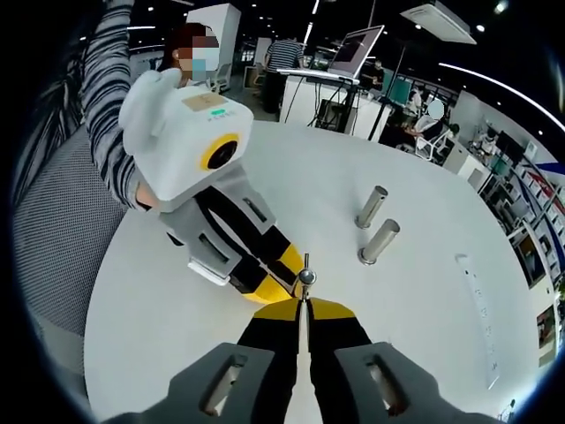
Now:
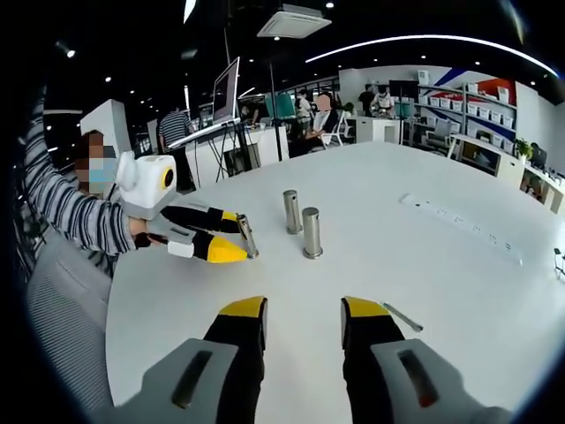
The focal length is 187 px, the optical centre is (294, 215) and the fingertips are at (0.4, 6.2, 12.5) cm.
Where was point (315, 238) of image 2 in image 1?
[379, 249]
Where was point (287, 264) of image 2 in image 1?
[338, 254]
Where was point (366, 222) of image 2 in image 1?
[423, 258]
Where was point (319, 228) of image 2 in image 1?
[388, 244]
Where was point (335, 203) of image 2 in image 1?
[408, 221]
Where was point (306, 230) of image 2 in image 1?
[376, 239]
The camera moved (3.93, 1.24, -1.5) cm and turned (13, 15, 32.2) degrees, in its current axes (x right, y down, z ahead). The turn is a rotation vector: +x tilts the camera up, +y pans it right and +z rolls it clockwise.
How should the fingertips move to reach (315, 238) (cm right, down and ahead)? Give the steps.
Same point in image 1: (379, 249)
Lens distortion: too large to triangulate
Depth by eye ≈ 22.5 cm
Right of the camera = (x - centre x) · depth / focal length = (315 - 294) · 22.5 / 187 = 2.5 cm
Down from the camera = (y - centre y) · depth / focal length = (238 - 215) · 22.5 / 187 = 2.8 cm
Offset = (right, down, depth) - fingertips = (2.5, 2.8, 22.5) - (0.4, 6.2, 12.5) = (2.1, -3.4, 10.0) cm
Between the fingers? no
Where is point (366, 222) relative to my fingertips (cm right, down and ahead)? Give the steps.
Same point in image 1: (423, 258)
Lens distortion: too large to triangulate
Depth by eye ≈ 29.1 cm
Right of the camera ≈ 11.9 cm
Down from the camera ≈ 1.0 cm
Offset = (right, down, depth) - fingertips = (11.9, 1.0, 29.1) - (0.4, 6.2, 12.5) = (11.5, -5.2, 16.6) cm
Between the fingers? no
